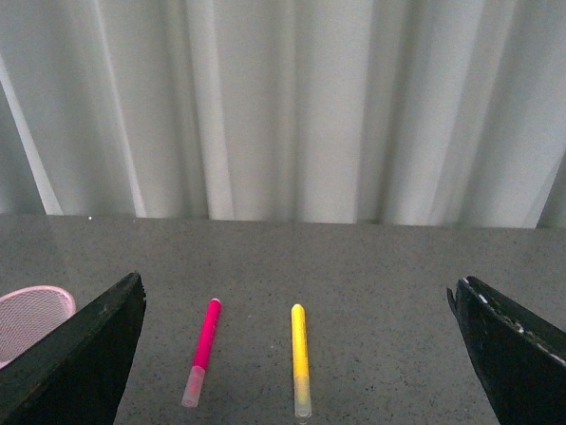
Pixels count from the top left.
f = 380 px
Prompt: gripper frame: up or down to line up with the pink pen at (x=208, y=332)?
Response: Down

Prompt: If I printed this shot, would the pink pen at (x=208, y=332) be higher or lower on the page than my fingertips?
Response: Lower

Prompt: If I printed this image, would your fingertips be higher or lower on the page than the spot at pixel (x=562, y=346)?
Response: Higher

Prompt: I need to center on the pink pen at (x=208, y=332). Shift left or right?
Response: Left

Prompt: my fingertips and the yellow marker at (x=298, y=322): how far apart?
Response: Around 35.9cm

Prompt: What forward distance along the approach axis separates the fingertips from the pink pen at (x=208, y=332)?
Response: Around 22.2cm

